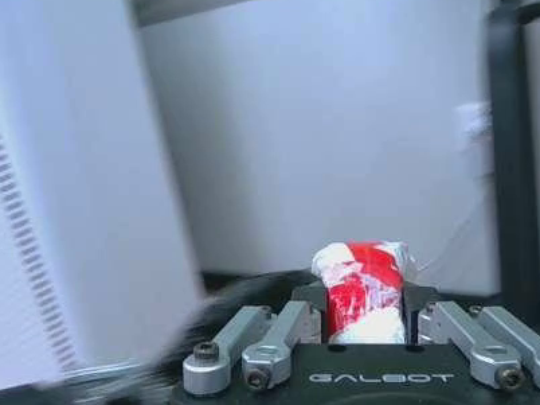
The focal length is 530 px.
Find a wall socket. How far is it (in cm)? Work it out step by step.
Position in the image: (473, 116)
Edge pixels: (473, 103), (476, 177)
Apparent size = √((476 − 473)² + (177 − 103)²) = 74 px
True size ≈ 12.0 cm
Distance = focal length × true size ÷ apparent size = 530 × 12.0 ÷ 74 = 85.9 cm
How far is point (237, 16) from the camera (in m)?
0.976
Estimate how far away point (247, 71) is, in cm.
100.3
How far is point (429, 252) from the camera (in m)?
0.939
